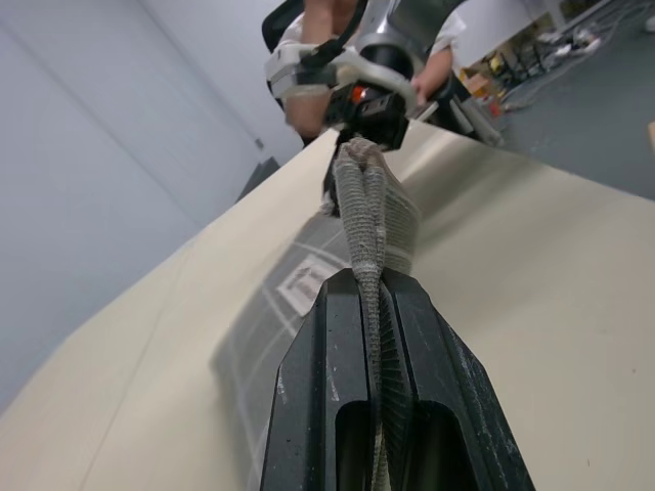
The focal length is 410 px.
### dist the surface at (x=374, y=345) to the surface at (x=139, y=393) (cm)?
36.2 cm

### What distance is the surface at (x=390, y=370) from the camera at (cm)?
6.8 cm

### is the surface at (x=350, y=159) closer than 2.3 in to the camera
no

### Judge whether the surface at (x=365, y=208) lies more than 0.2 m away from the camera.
no

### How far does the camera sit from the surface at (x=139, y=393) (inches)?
14.4 in

